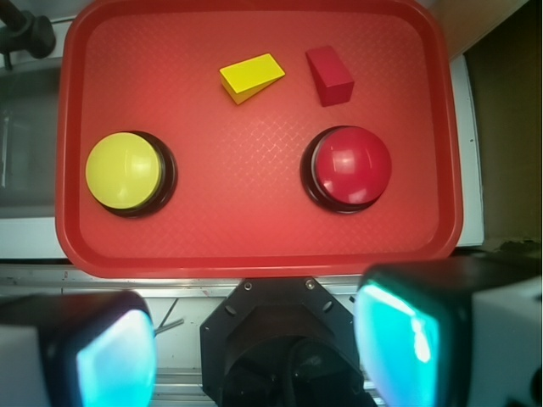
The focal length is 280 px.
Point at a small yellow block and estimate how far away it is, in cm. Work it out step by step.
Position in the image: (252, 76)
Edge pixels: (242, 61), (261, 90)
Size in the image = sqrt((261 - 242)**2 + (90 - 61)**2) = 35 px
True size ~ 3.4 cm
Depth = focal length * true size / size in the image = 280 * 3.4 / 35 = 27.2 cm
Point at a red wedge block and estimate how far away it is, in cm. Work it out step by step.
Position in the image: (329, 76)
Edge pixels: (322, 46), (340, 103)
Size in the image = sqrt((340 - 322)**2 + (103 - 46)**2) = 60 px
True size ~ 6.4 cm
Depth = focal length * true size / size in the image = 280 * 6.4 / 60 = 29.9 cm
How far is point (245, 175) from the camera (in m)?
0.286
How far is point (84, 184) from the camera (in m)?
0.284
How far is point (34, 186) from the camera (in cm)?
29.4
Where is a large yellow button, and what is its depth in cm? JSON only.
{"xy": [127, 173], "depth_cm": 25.2}
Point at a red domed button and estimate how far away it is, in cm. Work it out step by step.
Position in the image: (349, 168)
Edge pixels: (346, 126), (346, 212)
Size in the image = 212 - 126 = 86 px
True size ~ 8.1 cm
Depth = focal length * true size / size in the image = 280 * 8.1 / 86 = 26.4 cm
